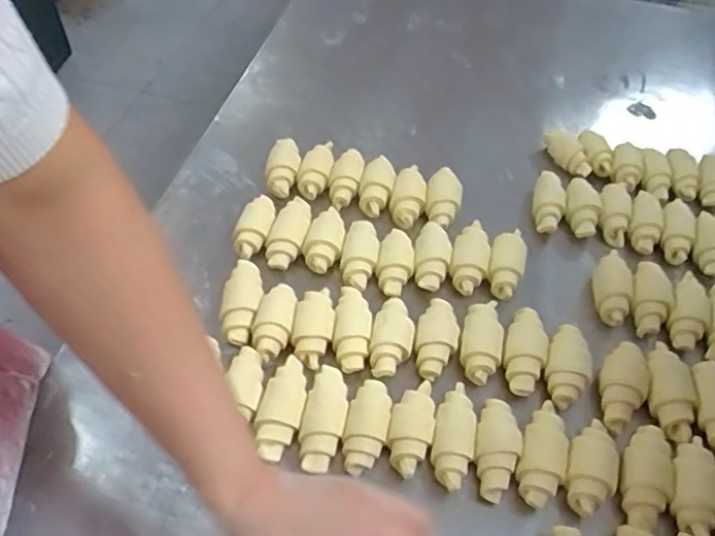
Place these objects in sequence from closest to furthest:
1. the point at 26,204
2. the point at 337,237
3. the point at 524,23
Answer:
the point at 26,204 → the point at 337,237 → the point at 524,23

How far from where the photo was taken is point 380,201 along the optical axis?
63.5cm

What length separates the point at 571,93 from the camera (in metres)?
0.80

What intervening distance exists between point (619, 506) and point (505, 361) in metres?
0.14

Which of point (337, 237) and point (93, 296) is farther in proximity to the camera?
point (337, 237)

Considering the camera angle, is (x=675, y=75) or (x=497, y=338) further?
(x=675, y=75)

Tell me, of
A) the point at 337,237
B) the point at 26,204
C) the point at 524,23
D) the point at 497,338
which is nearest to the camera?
the point at 26,204

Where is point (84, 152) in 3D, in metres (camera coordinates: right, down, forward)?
(-0.142, -0.061, 0.318)

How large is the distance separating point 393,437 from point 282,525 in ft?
0.51

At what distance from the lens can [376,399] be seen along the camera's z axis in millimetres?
491

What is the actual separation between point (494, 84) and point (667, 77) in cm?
28.4

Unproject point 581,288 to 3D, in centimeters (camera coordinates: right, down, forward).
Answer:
(22.0, 2.0, 59.7)

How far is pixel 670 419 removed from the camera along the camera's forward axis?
49.4 centimetres

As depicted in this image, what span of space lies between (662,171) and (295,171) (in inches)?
15.73

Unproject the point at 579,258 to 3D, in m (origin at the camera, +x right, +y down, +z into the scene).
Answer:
(0.225, -0.010, 0.617)

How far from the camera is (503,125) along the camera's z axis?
0.75 metres

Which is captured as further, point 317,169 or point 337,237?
point 317,169

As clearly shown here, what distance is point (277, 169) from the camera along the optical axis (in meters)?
0.65

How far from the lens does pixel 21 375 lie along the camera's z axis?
0.46 m

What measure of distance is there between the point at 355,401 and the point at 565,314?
8.97 inches

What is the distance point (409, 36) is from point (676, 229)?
0.46 metres

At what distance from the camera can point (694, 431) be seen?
0.49 m

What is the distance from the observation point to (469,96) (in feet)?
2.60
